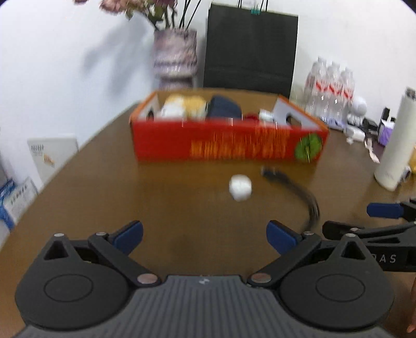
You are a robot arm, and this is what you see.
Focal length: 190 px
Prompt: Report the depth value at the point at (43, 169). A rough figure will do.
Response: 33 in

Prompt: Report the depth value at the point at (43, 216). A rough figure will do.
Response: 7 in

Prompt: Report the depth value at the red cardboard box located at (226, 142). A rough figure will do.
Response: 11 in

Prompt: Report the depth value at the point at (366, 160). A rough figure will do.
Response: 14 in

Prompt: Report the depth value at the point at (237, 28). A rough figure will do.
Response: 16 in

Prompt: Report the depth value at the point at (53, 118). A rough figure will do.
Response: 26 in

